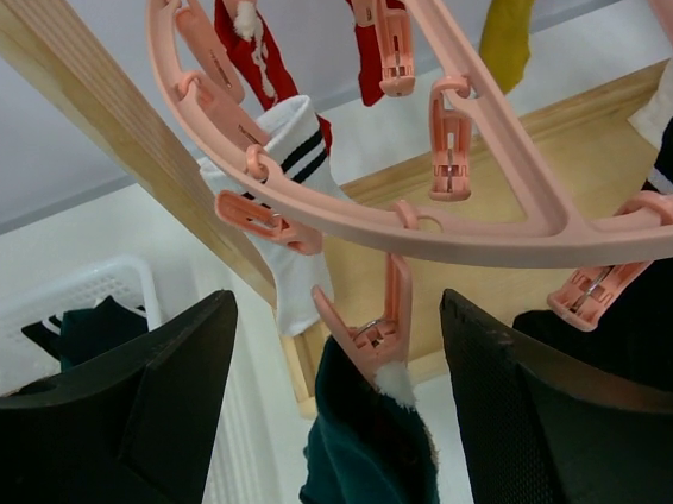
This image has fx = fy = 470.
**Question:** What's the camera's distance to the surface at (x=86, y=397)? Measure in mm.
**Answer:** Approximately 66 mm

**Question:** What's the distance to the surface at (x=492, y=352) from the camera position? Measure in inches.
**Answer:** Approximately 3.9 in

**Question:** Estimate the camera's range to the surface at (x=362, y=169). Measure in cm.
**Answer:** Approximately 61.8 cm

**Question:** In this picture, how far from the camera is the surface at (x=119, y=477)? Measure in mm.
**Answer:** Approximately 74 mm

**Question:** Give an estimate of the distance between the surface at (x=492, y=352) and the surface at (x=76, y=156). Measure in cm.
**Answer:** Approximately 70.3 cm

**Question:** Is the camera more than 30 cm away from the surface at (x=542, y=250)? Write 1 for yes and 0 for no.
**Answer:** 0

